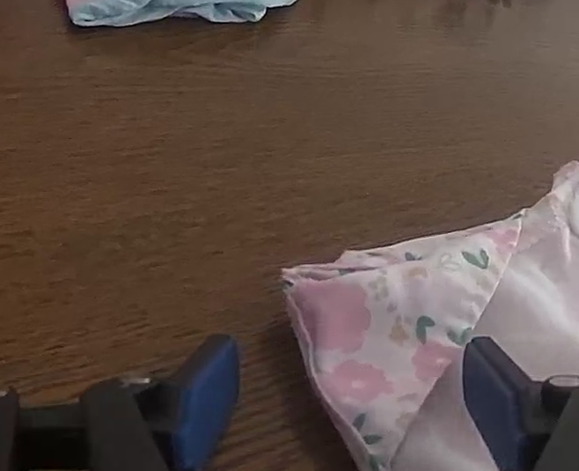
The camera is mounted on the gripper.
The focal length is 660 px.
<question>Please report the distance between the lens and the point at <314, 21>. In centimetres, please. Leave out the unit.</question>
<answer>35.0</answer>
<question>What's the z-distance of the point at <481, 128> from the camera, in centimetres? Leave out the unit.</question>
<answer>31.0</answer>
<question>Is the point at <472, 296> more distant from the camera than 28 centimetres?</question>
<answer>No.</answer>
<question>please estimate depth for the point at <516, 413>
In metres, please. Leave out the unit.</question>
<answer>0.102</answer>
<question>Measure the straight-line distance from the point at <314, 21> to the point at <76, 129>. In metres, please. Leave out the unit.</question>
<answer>0.169</answer>
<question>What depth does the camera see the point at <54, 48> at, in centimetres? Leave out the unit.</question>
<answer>26.8</answer>
